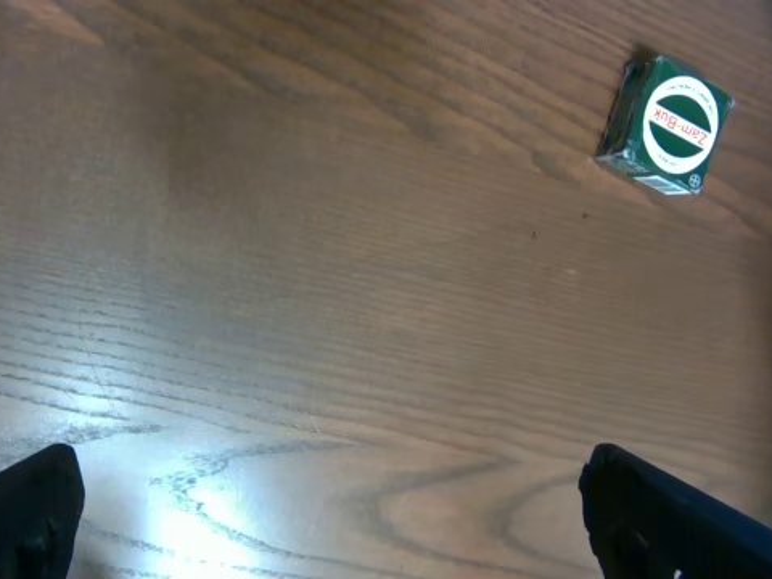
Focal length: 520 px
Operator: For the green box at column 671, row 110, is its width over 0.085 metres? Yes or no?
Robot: no
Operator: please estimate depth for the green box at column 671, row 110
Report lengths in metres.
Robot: 0.307 metres
